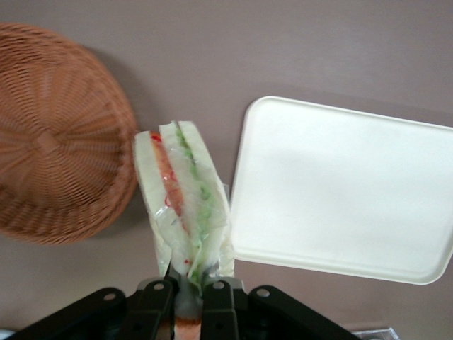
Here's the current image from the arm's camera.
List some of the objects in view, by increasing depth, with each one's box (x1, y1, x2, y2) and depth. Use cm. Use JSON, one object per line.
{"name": "brown wicker basket", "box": [0, 23, 137, 244], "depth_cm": 39.4}
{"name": "white rectangular tray", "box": [231, 97, 453, 284], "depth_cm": 43.1}

